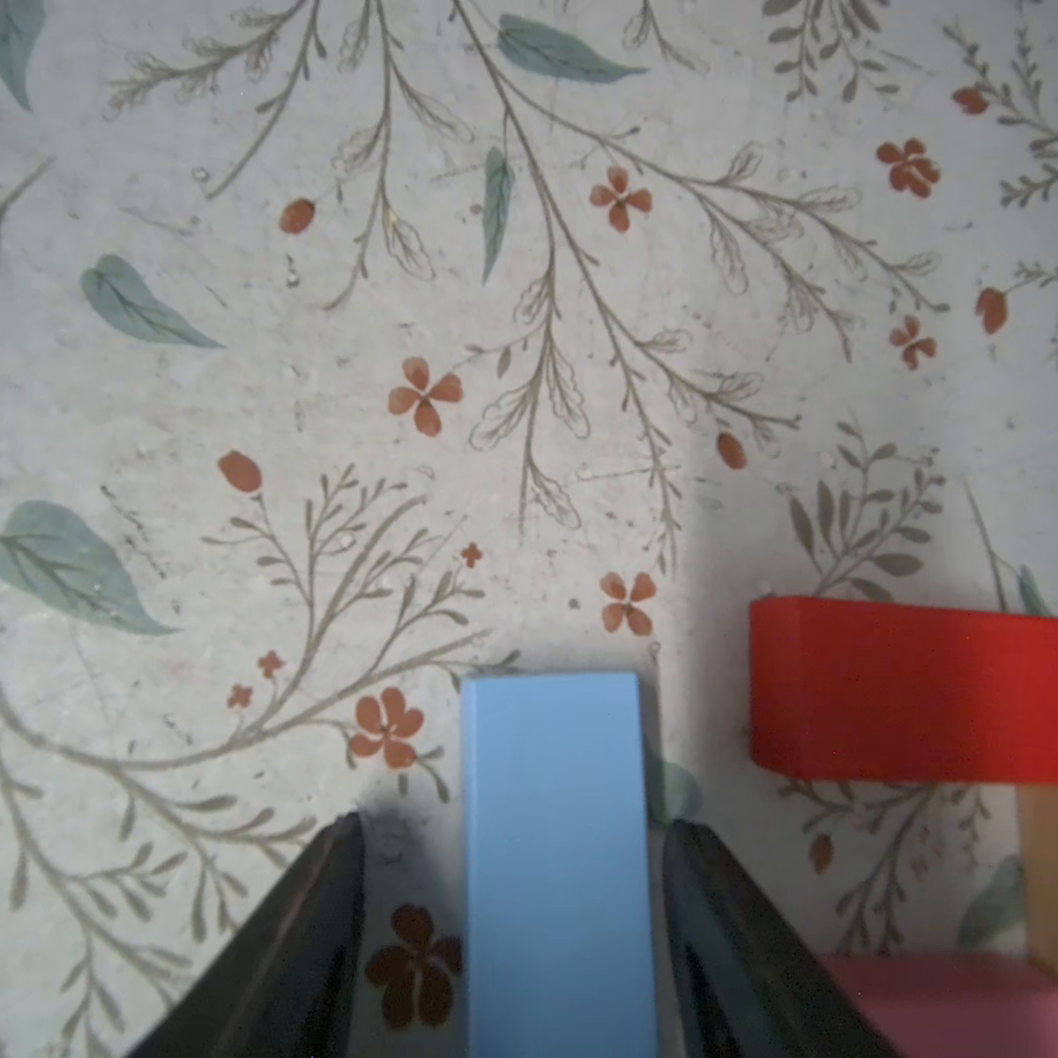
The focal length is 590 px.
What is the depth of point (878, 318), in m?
0.139
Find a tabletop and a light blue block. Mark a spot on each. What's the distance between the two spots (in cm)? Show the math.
Tabletop: pixel (250, 365), depth ≈ 11.0 cm
Light blue block: pixel (555, 916), depth ≈ 8.7 cm
Gap in the image plane ≈ 9.8 cm
Depth gap = 11.0 - 8.7 = 2.3 cm
Straight-line distance = sqrt(gap in the image plane^2 + depth gap^2) = sqrt(9.8^2 + 2.3^2) = 10.1 cm
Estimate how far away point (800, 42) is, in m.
0.150
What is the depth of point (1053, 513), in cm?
13.8
